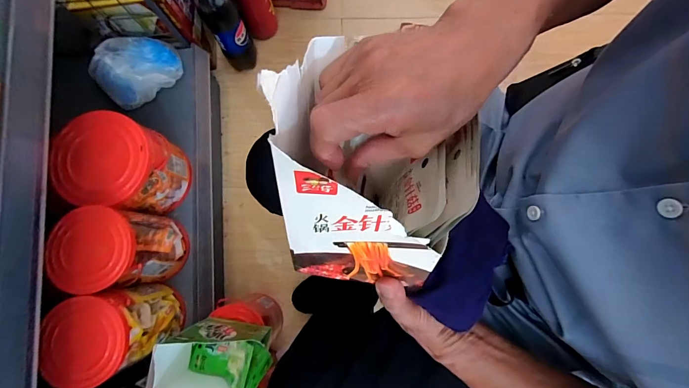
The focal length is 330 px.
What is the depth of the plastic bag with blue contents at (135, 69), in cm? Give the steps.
Edges: (88, 71), (183, 71)
True span ≈ 20.5 cm
Span in pixels = 183 - 88 = 95 px
Depth = focal length * true span / span in pixels = 330 * 20.5 / 95 = 71.2 cm
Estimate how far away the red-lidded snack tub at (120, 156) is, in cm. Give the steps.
Edges: (49, 163), (190, 163)
True span ≈ 26.3 cm
Span in pixels = 190 - 49 = 141 px
Depth = focal length * true span / span in pixels = 330 * 26.3 / 141 = 61.6 cm
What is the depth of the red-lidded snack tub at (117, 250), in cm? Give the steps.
Edges: (44, 261), (187, 234)
True span ≈ 25.7 cm
Span in pixels = sqrt((187 - 44)^2 + (261 - 234)^2) = 146 px
Depth = focal length * true span / span in pixels = 330 * 25.7 / 146 = 58.1 cm
